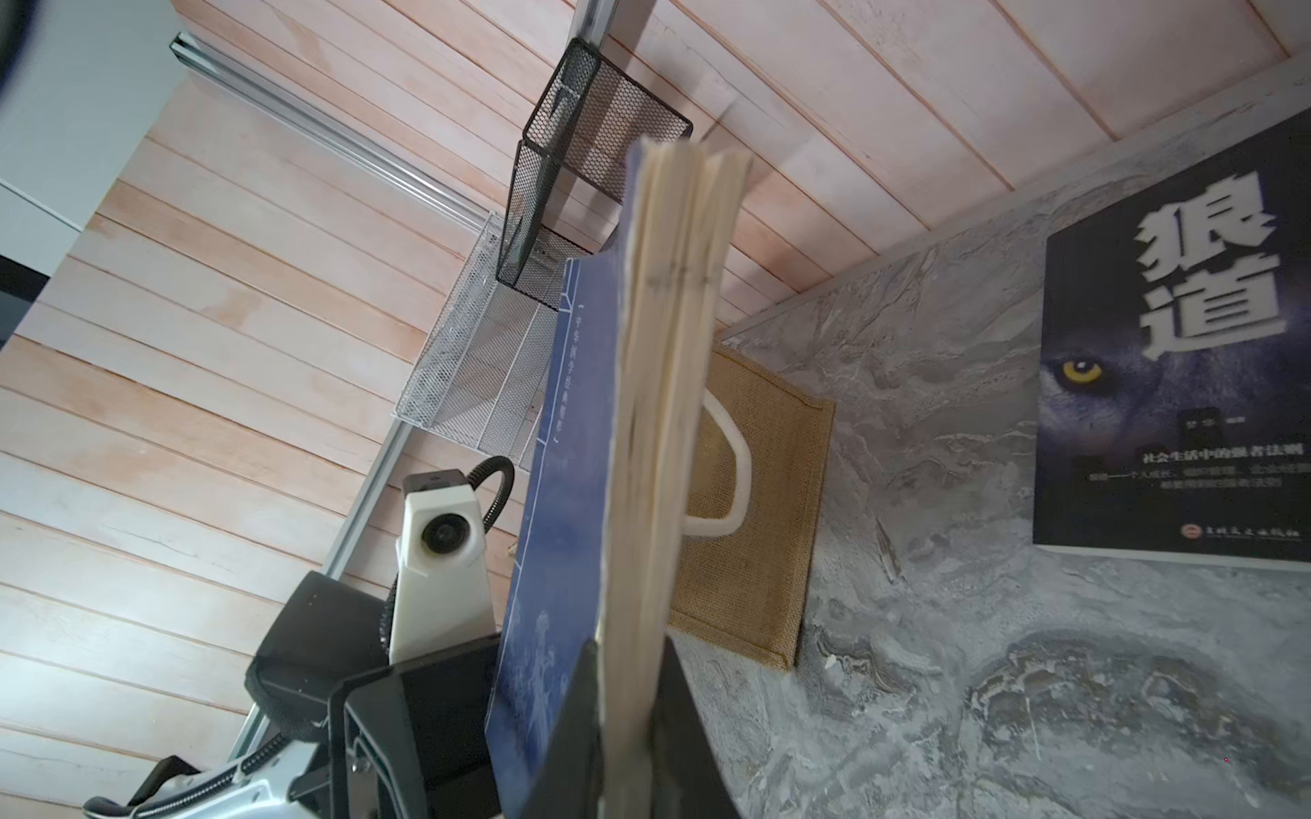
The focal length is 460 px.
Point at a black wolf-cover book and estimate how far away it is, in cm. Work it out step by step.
Location: (1131, 265)
Endpoints: (1172, 177), (1172, 553)
Size in pixels = 553 - 177 = 376 px
Real size: about 20.5 cm
Distance from the camera = focal length * real size / size in pixels = 460 * 20.5 / 376 = 25.1 cm
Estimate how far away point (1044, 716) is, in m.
0.241
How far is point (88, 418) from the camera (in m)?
0.649
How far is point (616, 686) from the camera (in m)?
0.071
